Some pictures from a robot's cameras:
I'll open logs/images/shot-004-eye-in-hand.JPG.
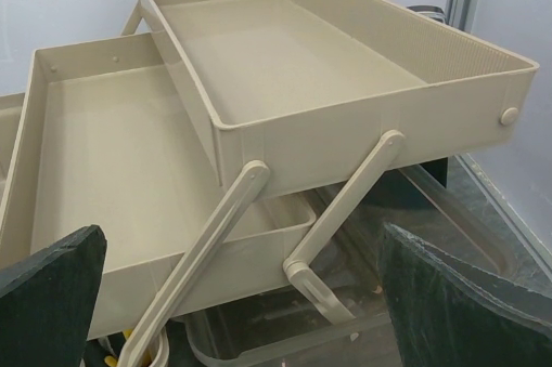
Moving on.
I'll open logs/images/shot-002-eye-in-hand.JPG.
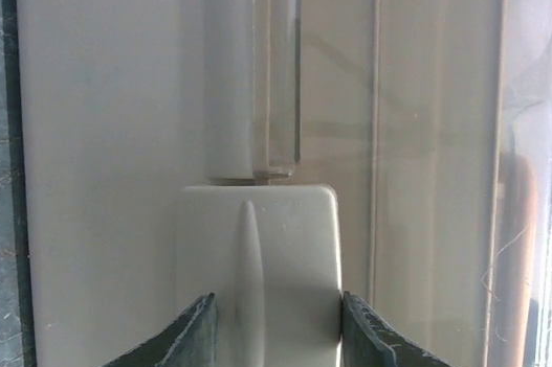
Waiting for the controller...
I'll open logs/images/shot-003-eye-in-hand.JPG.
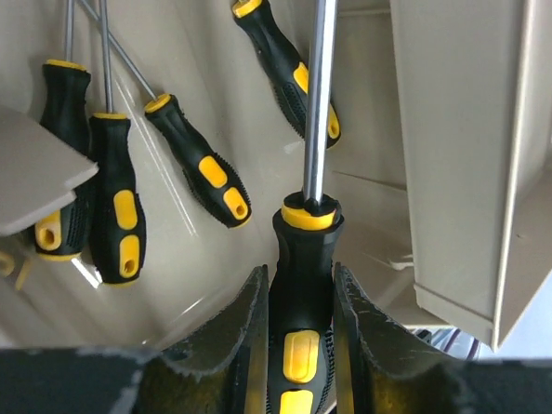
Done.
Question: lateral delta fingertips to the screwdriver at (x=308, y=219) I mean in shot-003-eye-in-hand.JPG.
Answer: Roughly 0.2 cm to the right for the screwdriver at (x=308, y=219).

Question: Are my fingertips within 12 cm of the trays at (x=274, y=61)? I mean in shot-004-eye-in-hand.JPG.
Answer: no

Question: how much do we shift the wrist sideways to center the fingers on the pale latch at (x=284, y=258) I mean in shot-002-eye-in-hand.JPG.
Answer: Should be 0.2 cm to the right.

